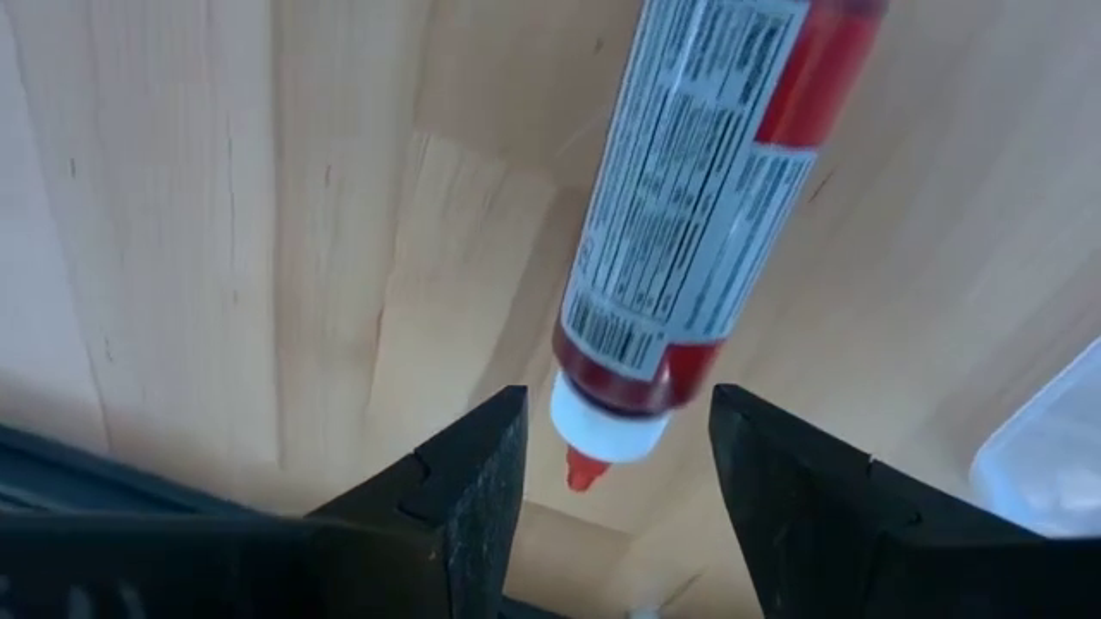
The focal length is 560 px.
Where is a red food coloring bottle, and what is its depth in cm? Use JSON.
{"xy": [706, 189], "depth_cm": 8.4}
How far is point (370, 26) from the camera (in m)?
0.11
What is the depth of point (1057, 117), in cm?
10.2
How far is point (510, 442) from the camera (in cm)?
8.5
